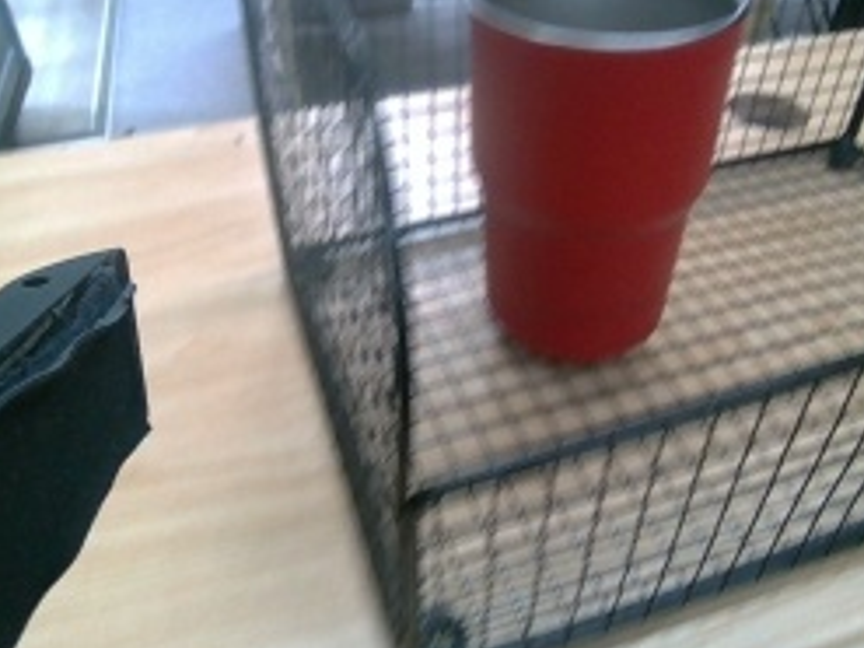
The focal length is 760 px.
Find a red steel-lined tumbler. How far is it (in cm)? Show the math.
Pixel: (596, 148)
Edges: (473, 154), (715, 154)
Size in the image = 715 − 473 = 242 px
True size ≈ 7.8 cm
Distance = focal length × true size / size in the image = 760 × 7.8 / 242 = 24.5 cm
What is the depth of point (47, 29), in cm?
218.0
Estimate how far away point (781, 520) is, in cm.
24.7
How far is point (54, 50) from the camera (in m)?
2.071
